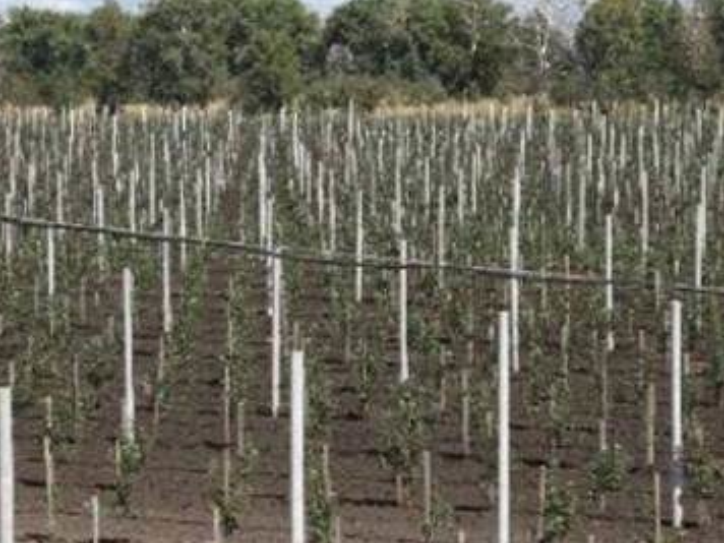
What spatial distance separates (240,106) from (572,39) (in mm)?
8022

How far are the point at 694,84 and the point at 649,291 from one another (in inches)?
1118

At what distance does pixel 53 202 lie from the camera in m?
23.6

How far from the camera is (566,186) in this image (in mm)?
23932

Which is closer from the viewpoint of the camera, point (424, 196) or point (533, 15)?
point (424, 196)

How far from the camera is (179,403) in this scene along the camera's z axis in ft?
48.0

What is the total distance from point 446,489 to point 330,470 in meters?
0.76

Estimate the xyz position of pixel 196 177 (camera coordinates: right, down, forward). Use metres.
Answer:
(-1.67, -0.94, 24.06)

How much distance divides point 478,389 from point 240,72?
3724cm

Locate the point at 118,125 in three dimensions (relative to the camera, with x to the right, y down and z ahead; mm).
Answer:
(-3532, -2128, 34833)

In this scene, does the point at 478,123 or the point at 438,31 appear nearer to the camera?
the point at 478,123

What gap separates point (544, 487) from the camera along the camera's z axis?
38.3 ft

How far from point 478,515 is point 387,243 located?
7.76 meters

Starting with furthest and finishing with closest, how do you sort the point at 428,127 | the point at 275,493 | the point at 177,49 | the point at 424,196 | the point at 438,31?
1. the point at 438,31
2. the point at 177,49
3. the point at 428,127
4. the point at 424,196
5. the point at 275,493

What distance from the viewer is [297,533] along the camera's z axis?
30.9 feet

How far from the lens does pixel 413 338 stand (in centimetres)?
1561

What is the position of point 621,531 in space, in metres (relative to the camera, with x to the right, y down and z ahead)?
(1.25, 1.25, 11.45)

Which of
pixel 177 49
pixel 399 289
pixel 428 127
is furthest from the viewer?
pixel 177 49

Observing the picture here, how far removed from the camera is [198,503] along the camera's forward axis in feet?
40.3

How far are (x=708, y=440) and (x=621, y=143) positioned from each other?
16.0 metres

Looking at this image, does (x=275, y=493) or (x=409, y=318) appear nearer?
(x=275, y=493)

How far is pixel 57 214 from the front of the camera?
22099mm

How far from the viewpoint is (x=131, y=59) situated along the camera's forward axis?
47.6 meters
